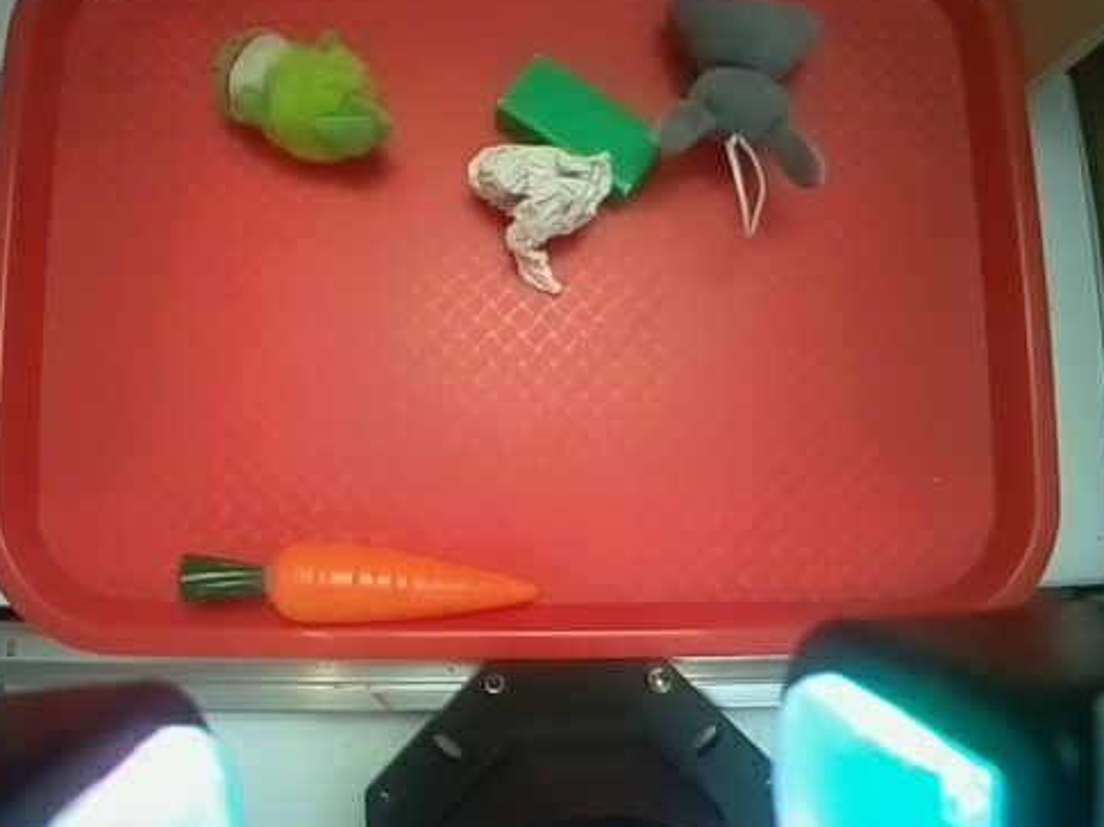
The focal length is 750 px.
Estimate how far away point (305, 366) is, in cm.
28.2
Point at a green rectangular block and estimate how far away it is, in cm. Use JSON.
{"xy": [584, 123], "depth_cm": 27.6}
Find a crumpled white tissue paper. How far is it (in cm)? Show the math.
Location: (537, 196)
Edge pixels: (468, 171), (580, 226)
Apparent size = √((580 - 468)² + (226 - 171)²) = 125 px
Actual size ≈ 4.5 cm
Distance = focal length · actual size / apparent size = 750 · 4.5 / 125 = 27.0 cm
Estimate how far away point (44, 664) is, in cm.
27.7
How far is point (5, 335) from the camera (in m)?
0.27
